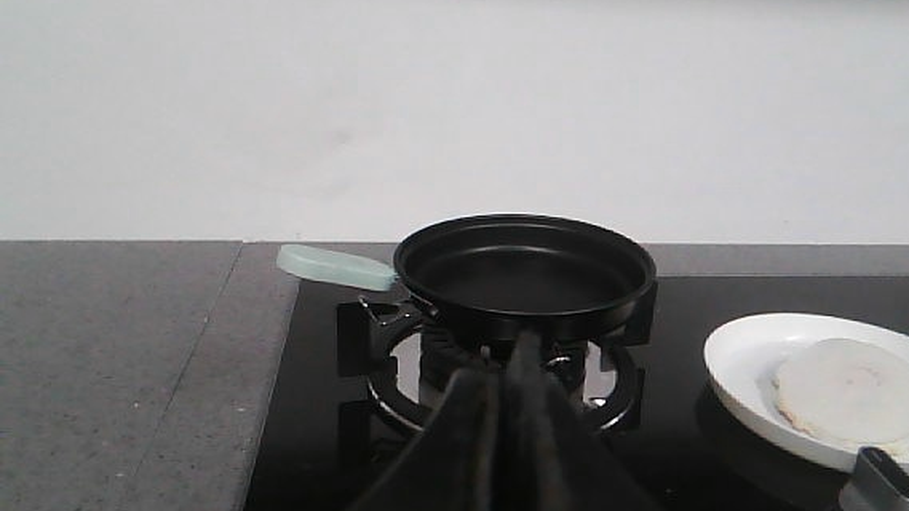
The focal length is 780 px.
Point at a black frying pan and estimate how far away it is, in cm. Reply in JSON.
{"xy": [491, 275], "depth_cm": 54.3}
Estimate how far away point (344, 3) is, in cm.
67.2
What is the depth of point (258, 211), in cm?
73.6
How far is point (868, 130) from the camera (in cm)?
79.9
